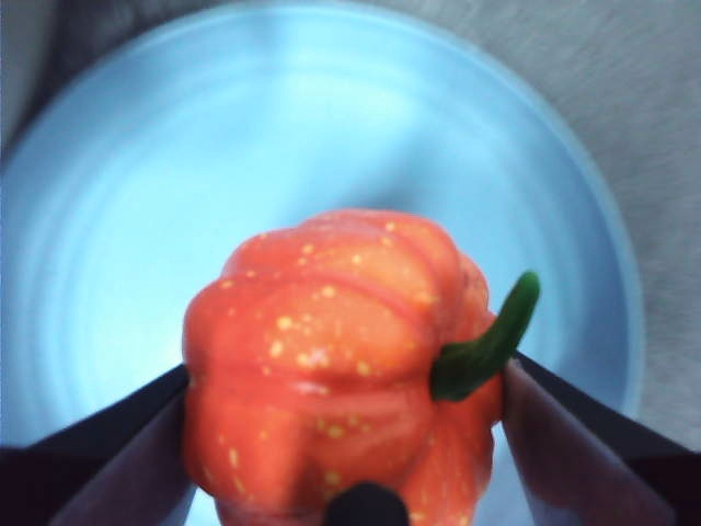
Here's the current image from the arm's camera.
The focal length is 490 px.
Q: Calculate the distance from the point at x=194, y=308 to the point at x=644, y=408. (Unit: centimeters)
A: 16.7 centimeters
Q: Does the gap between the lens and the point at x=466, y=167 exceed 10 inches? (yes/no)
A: no
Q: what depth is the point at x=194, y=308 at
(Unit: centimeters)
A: 9.2 centimeters
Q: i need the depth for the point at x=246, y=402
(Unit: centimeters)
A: 8.0 centimeters
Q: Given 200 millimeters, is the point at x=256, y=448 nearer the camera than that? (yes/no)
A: yes
